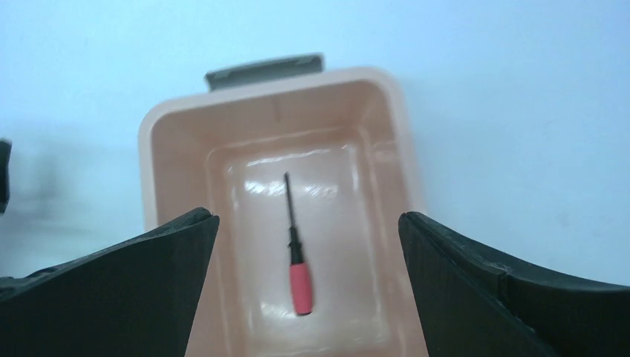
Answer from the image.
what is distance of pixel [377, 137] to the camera 31.9 centimetres.
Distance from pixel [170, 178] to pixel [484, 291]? 24.0 centimetres.
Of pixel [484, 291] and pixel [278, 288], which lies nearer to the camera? Pixel [484, 291].
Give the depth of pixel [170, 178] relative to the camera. 25.7 centimetres.
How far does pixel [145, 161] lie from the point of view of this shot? 23.3 centimetres.
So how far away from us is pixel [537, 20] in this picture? 39.6 centimetres.
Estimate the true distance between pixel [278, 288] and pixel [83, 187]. 26.3 centimetres.
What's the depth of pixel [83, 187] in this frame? 38.1 centimetres.
